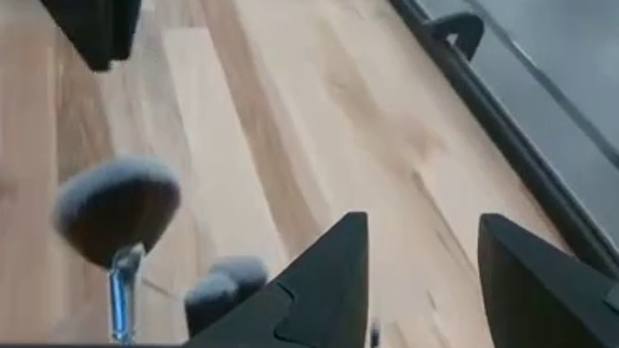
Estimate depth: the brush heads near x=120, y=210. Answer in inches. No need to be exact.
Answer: 9 in.
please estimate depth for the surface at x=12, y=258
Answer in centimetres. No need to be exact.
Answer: 34 cm.
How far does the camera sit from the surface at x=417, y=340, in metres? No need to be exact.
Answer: 0.35 m.
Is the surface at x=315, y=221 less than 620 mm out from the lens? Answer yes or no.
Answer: Yes.
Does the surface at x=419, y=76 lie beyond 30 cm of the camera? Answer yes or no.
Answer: Yes.
